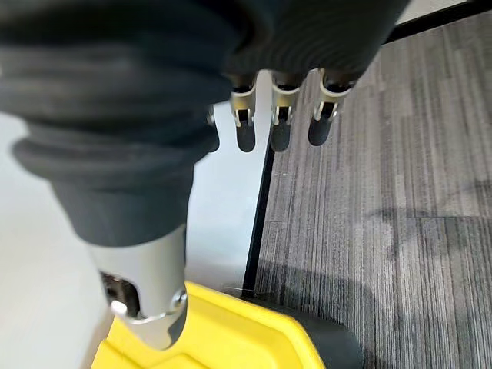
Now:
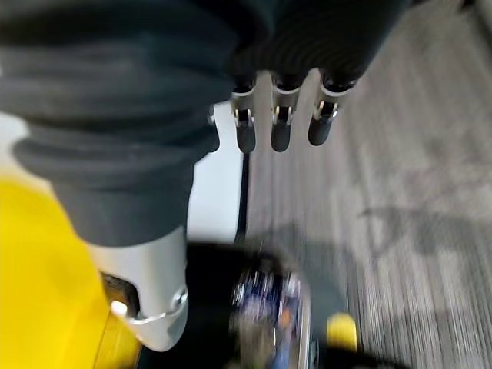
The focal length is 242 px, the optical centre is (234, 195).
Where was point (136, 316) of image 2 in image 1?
on the gripper
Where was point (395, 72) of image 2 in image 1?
[423, 105]
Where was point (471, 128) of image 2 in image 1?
out of view
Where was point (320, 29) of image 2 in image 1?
on the gripper
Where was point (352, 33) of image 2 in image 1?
on the gripper
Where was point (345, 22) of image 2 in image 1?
on the gripper
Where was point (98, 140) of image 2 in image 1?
on the gripper
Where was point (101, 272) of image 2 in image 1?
on the gripper
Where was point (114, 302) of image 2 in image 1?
on the gripper
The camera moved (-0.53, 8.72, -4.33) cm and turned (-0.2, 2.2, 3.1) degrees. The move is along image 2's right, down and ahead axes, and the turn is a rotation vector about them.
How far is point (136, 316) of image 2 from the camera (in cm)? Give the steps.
In image 1: it moves with the camera, so can't triangulate
Depth ≈ 6.4 cm
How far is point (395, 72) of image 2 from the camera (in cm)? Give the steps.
In image 1: (423, 105)
Lens distortion: small
With the camera's turn undone = (423, 105) rotated by (0.2, -2.2, -3.1) degrees = (404, 97)
Disparity in y = 97 − 72 = 25 px
Pixels from centre = 97 − 195 = -98 px
Depth = (focal length × move down − pixels from centre × move ahead) ÷ disparity = (242 × 8.72 − (-98) × (-4.33)) ÷ 25 = (2110.24 − 424.34) ÷ 25 = 1685.9 ÷ 25 = 67.4 cm
